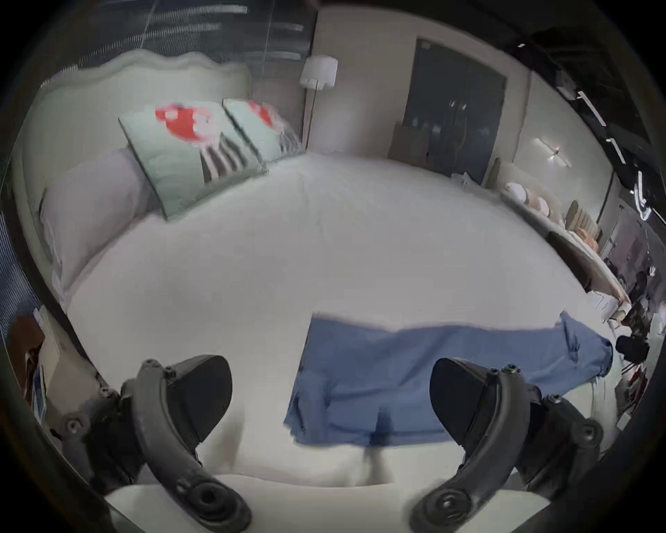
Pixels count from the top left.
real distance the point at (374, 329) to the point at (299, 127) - 2.856 m
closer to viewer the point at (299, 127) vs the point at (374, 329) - the point at (374, 329)
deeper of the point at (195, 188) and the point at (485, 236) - the point at (485, 236)
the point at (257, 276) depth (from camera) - 0.256 m
